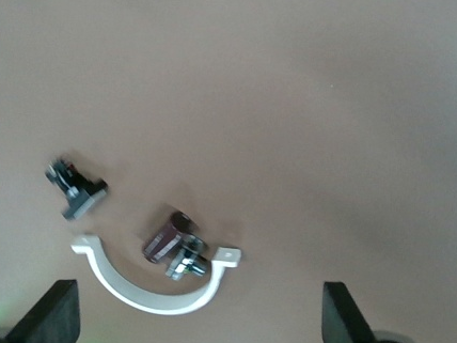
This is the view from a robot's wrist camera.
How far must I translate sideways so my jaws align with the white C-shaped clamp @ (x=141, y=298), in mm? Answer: left: 96 millimeters
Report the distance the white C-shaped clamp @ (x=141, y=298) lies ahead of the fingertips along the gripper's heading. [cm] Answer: 33.5 centimeters
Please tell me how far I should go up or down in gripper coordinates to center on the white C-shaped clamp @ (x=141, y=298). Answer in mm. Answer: down: 155 millimeters
